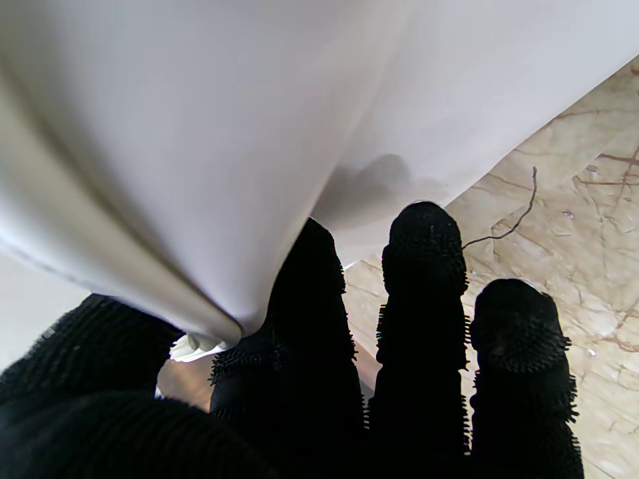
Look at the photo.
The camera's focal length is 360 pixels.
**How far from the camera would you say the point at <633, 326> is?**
Its depth is about 6.0 inches.

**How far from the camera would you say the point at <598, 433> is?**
Its depth is about 8.3 inches.

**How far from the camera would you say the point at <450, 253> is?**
Its depth is about 4.0 inches.

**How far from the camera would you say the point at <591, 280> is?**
Its depth is about 6.2 inches.

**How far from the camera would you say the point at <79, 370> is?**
Its depth is about 2.6 inches.

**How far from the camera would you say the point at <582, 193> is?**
Its depth is about 5.5 inches.

